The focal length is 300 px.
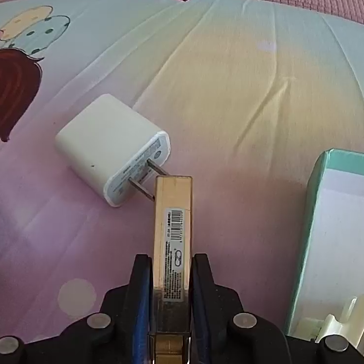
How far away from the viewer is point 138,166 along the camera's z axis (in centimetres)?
13.8

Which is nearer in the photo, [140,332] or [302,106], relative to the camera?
[140,332]

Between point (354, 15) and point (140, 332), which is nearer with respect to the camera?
point (140, 332)

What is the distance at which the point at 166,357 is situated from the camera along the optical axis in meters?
0.10

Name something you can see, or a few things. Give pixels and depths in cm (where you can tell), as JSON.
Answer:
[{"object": "long gold box", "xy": [173, 231], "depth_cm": 11.4}, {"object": "white charger", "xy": [113, 152], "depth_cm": 13.4}, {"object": "teal-rimmed box", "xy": [314, 231]}]

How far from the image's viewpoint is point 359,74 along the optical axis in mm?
172

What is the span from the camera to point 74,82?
0.615 ft

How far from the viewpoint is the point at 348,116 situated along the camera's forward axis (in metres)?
0.15

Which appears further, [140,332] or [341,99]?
[341,99]

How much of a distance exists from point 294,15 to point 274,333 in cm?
23.6

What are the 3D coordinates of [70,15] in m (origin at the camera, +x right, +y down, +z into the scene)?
(-0.101, -0.155, 0.236)

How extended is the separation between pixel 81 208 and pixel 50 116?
0.228 ft

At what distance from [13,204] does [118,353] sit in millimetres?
119

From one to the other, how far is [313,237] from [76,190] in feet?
0.39

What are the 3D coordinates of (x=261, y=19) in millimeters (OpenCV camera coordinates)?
(64, -127, 208)

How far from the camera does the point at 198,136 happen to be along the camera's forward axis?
6.26 inches

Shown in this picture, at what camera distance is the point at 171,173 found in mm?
151

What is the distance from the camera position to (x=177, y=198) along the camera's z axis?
11.8 centimetres
